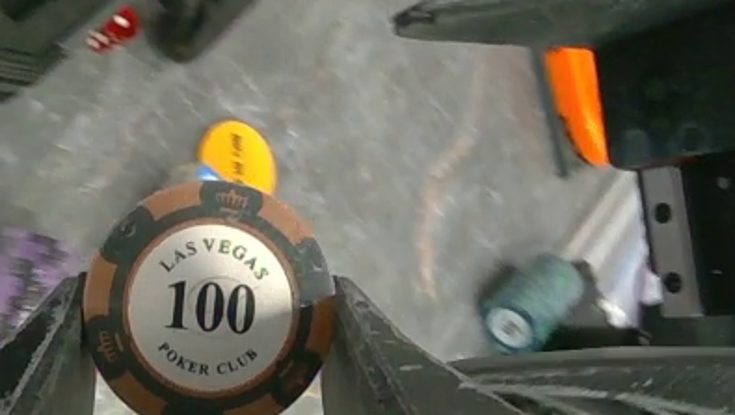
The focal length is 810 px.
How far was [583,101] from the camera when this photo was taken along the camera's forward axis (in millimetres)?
638

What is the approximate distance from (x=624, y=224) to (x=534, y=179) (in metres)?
0.143

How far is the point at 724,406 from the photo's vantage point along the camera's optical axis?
0.189 metres

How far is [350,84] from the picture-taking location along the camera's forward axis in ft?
1.549

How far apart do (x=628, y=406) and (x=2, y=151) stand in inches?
9.21

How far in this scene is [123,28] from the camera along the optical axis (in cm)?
33.2

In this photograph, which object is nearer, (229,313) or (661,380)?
(229,313)

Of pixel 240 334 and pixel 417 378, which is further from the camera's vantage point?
pixel 240 334

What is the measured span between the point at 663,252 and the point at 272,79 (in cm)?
23.5

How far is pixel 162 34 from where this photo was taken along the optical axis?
365 mm

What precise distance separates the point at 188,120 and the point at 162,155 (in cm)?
2.4

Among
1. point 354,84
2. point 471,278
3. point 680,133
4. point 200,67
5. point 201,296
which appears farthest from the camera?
point 471,278

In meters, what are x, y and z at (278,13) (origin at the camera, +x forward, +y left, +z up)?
(0.430, 0.049, 0.104)

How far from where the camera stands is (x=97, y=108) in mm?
335

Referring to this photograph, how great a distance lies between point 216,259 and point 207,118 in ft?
0.895

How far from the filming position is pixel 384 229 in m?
0.480

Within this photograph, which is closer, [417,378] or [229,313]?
[417,378]

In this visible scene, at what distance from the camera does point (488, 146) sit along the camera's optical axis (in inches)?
22.83

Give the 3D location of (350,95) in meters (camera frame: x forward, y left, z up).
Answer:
(0.471, 0.012, 0.065)

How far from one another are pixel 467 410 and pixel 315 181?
0.359 metres

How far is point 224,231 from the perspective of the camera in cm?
12.2

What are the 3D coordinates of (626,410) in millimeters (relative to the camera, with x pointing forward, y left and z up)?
(215, -63, -50)

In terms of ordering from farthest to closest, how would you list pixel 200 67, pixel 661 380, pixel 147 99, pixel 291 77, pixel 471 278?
pixel 471 278, pixel 291 77, pixel 200 67, pixel 147 99, pixel 661 380
